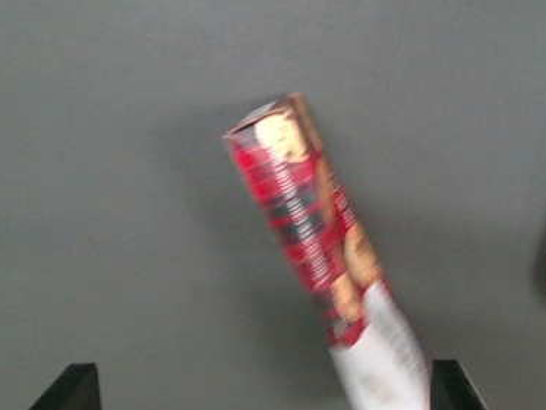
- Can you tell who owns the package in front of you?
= No, I can't tell that.
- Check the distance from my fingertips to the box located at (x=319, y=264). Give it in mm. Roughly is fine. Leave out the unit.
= 175
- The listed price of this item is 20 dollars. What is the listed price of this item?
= 20 dollars.
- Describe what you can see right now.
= I see a long, narrow package lying at an angle on a plain grey surface, with a red tartan pattern, pictures of what look like biscuits, and a white end. The image is blurry, and two dark gripper fingertips show at the bottom edge.
